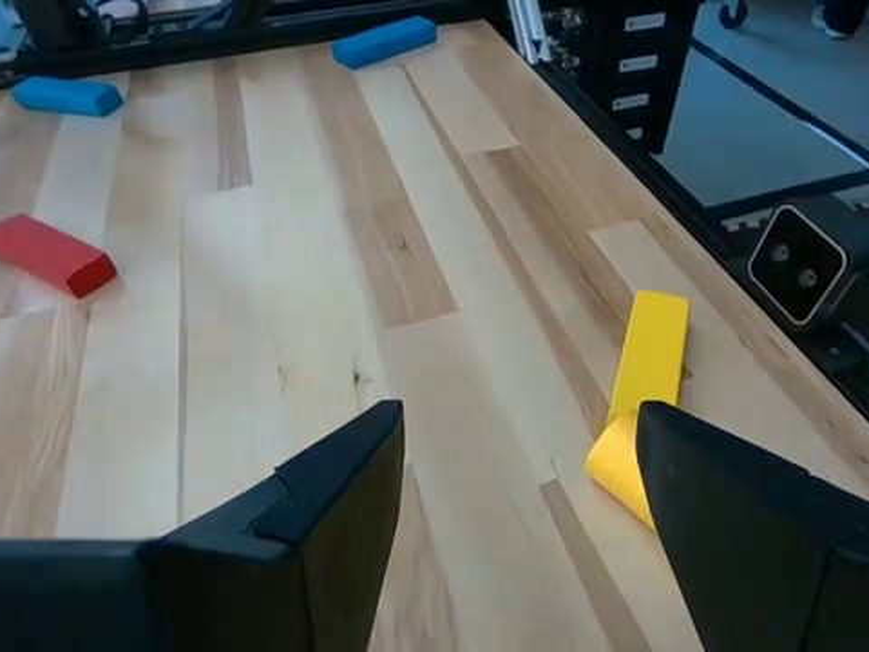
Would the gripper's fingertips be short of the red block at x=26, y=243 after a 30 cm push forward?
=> no
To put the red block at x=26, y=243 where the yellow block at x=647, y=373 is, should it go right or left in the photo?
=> right
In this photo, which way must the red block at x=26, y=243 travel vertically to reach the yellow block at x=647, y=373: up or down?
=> down
